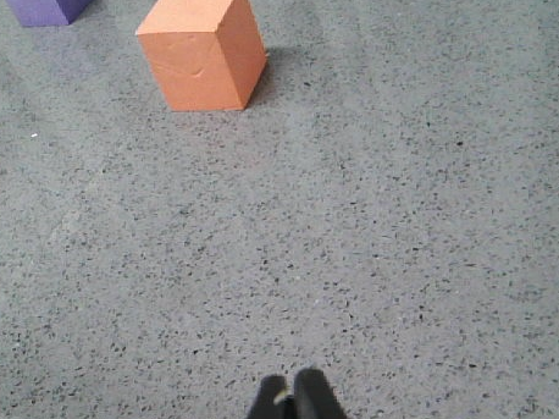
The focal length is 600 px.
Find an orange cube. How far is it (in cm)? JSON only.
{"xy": [200, 39], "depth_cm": 38.4}
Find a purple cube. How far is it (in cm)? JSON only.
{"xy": [43, 0], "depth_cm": 56.6}
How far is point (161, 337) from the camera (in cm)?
30.9
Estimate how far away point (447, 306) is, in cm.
28.3
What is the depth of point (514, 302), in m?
0.276
